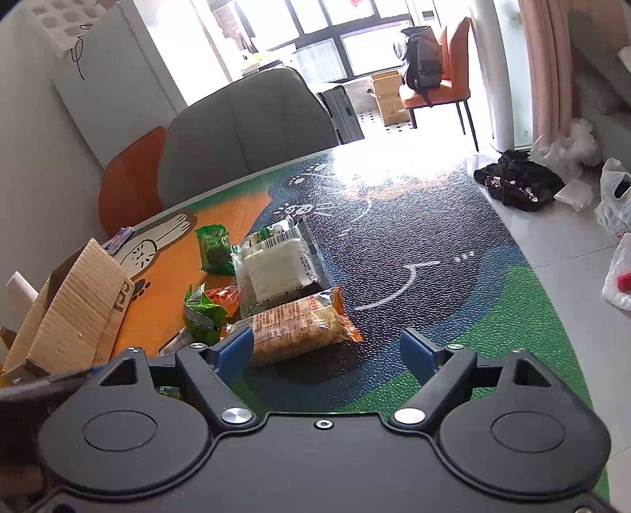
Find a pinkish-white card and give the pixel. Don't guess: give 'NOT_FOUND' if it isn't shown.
NOT_FOUND

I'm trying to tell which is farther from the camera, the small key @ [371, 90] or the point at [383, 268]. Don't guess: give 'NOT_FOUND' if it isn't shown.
NOT_FOUND

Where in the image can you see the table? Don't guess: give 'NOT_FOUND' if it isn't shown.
[394, 174]

